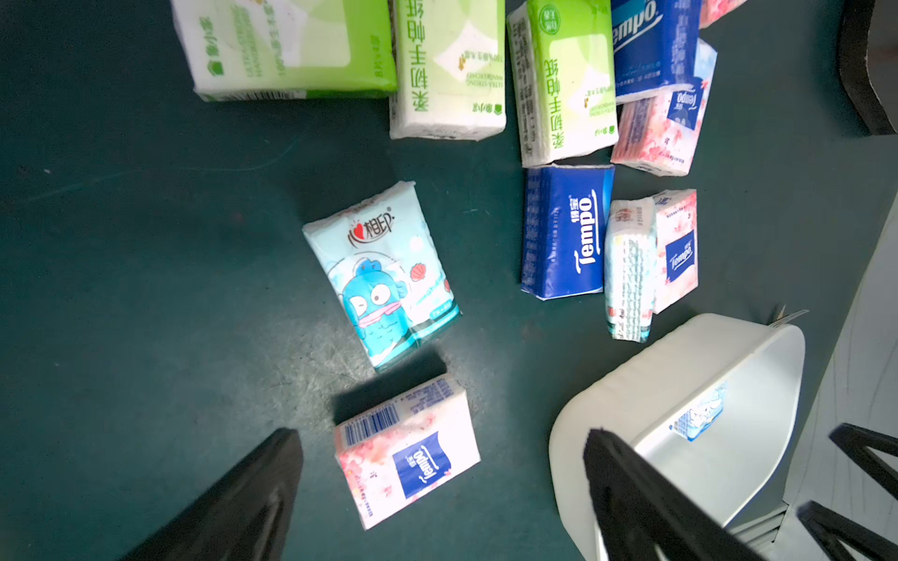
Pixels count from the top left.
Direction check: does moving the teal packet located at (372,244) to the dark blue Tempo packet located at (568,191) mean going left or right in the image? right
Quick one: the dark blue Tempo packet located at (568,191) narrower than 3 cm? No
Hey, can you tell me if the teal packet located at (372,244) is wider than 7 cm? No
